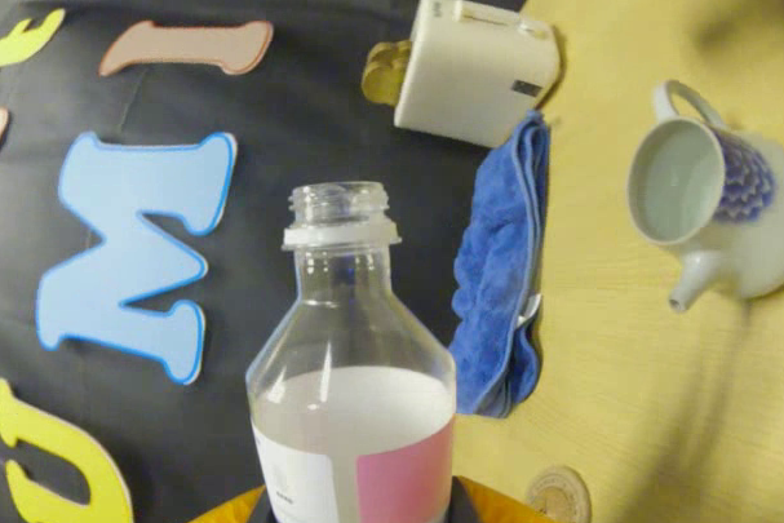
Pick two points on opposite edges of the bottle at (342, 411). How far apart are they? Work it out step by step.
Physical size ~ 5.4 cm
Edges: (249, 411), (455, 411)
Apparent size = 455 - 249 = 206 px
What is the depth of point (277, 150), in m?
0.54
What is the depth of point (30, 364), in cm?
53.0
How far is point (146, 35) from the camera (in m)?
0.54
